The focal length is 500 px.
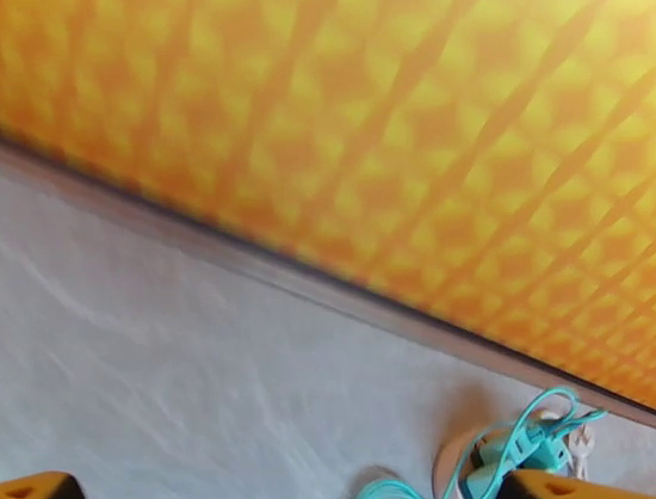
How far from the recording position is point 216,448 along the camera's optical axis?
0.32m

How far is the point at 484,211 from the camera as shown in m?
0.40

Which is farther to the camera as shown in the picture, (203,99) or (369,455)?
(369,455)

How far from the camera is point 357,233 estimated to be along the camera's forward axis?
43.1cm

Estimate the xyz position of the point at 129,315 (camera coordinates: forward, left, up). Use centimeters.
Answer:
(34.1, 14.2, -4.8)

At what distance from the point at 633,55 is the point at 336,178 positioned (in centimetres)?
25.4

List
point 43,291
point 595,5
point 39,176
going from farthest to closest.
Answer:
point 39,176
point 43,291
point 595,5

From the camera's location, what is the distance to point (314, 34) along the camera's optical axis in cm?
30.4

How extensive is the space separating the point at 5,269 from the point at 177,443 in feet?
0.58

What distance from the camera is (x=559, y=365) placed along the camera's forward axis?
1.857 ft

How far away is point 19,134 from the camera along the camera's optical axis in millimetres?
372

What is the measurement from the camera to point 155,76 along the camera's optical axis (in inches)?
13.04

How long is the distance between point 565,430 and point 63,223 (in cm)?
44.3

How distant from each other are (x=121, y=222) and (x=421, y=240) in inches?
9.97

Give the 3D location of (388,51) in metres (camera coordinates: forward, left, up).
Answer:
(0.310, -0.042, 0.129)

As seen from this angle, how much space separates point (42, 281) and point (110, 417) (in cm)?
11.2

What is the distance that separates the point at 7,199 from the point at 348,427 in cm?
32.7

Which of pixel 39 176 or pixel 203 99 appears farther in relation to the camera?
pixel 39 176

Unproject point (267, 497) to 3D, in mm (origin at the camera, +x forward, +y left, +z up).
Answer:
(314, 38, -170)

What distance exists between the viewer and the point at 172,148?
0.38 m

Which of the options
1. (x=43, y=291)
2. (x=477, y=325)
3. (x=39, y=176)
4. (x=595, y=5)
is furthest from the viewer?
(x=477, y=325)

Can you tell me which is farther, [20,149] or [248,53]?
[20,149]

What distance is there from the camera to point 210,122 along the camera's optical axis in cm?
35.9
